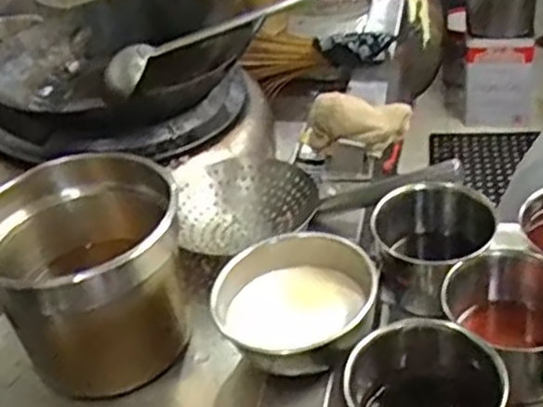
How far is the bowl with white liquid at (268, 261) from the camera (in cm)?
85.0
